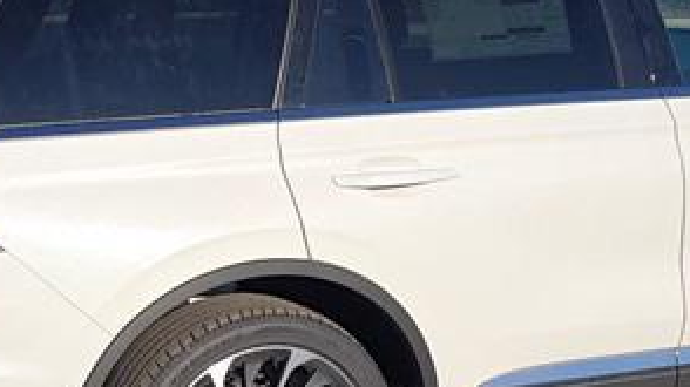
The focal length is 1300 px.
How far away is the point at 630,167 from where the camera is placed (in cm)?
364

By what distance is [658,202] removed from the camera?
3678 millimetres

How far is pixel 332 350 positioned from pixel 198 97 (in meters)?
0.75

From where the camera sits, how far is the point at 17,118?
10.5 ft

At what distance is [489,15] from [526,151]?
0.44 metres

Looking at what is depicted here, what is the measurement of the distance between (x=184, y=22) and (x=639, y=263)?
144cm

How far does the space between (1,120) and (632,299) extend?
1802 millimetres

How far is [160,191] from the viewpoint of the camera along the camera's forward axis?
10.5 feet

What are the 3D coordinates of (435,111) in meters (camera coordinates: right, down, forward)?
(0.24, -0.22, 3.52)

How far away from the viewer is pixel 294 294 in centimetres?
351

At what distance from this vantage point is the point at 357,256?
133 inches

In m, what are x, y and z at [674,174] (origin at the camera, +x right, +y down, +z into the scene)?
(0.95, -0.05, 3.70)

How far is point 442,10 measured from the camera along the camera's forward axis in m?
3.67

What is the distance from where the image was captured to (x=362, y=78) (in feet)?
11.5

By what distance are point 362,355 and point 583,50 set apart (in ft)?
3.59

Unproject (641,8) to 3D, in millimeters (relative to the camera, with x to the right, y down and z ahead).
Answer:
(878, -548, 3835)

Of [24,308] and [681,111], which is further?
[681,111]

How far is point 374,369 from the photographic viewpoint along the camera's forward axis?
3524 mm

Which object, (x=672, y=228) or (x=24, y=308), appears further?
(x=672, y=228)

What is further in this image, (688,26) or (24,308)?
(688,26)

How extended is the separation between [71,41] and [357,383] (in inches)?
45.5
